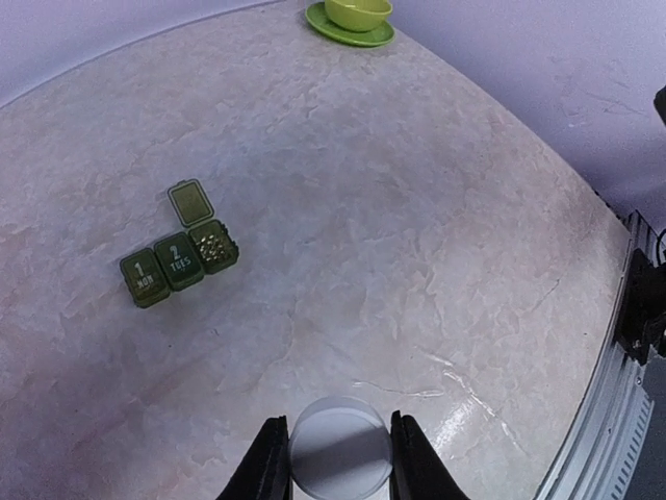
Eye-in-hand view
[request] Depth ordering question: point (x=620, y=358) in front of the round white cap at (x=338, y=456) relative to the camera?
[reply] No
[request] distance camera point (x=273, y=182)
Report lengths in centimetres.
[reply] 34.1 centimetres
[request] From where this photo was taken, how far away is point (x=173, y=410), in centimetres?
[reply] 22.4 centimetres
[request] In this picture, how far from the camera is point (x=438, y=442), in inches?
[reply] 10.1 inches
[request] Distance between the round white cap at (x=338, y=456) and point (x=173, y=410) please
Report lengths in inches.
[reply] 7.6 inches
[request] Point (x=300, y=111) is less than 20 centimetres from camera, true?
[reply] No
